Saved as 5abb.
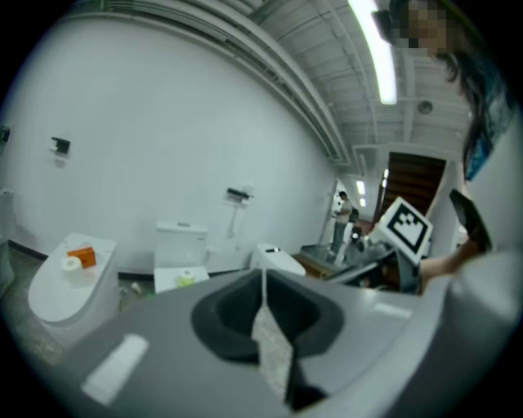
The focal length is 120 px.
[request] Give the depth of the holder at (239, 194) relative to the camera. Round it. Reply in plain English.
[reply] 1.3 m from the camera.
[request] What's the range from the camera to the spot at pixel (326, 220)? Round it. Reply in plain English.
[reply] Roughly 3.2 m.
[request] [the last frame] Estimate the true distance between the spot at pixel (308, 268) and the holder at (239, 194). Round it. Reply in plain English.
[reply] I'd say 1.9 m.
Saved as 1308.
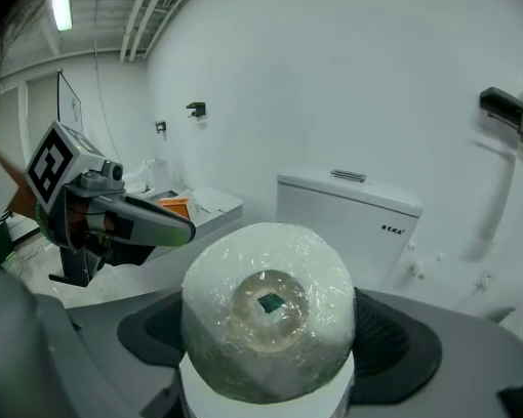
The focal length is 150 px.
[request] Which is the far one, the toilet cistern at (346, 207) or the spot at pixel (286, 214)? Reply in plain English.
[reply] My answer is the spot at pixel (286, 214).
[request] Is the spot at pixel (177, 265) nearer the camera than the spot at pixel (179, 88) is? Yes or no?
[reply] yes
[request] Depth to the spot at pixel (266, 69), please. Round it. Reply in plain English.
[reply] The camera is 0.7 m from the spot at pixel (266, 69).
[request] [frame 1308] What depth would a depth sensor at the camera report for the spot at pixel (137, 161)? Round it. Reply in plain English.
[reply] Estimated at 2.4 m.
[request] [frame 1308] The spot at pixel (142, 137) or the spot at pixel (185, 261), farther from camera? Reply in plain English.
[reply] The more distant is the spot at pixel (142, 137).
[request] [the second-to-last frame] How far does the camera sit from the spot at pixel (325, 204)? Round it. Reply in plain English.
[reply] It's roughly 3.0 m from the lens.
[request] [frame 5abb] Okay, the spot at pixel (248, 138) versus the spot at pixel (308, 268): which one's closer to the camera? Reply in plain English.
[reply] The spot at pixel (248, 138), by the look of it.
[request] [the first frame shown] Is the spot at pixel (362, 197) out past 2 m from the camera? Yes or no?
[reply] yes
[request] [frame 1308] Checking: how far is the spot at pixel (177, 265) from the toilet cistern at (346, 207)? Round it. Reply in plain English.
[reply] Somewhere around 0.7 m.
